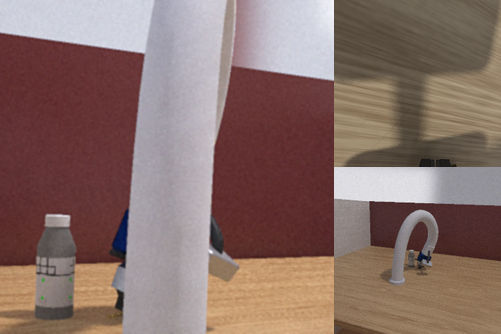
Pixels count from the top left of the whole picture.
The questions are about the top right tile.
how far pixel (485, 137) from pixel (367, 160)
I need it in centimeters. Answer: 7 centimeters
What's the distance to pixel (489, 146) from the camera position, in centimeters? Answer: 12 centimeters
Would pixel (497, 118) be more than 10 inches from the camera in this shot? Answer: no
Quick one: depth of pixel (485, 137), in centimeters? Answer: 12 centimeters
